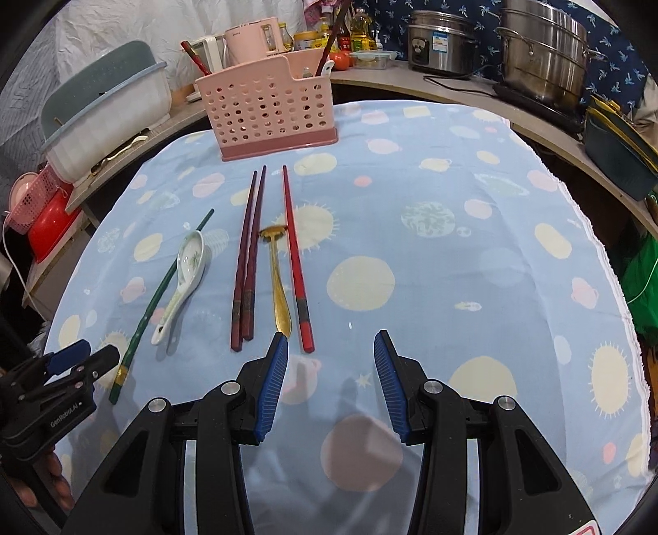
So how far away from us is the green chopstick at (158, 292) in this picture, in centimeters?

I'd say 21.2 cm.

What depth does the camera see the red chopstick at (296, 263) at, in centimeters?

That's 20.8 cm.

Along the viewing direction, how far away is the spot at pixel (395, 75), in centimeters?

It's about 58.9 cm away.

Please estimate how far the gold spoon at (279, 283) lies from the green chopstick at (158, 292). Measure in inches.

Around 5.2 in.

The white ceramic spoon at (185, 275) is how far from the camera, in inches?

8.5 in from the camera.

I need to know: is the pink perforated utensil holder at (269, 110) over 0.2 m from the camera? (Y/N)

Y

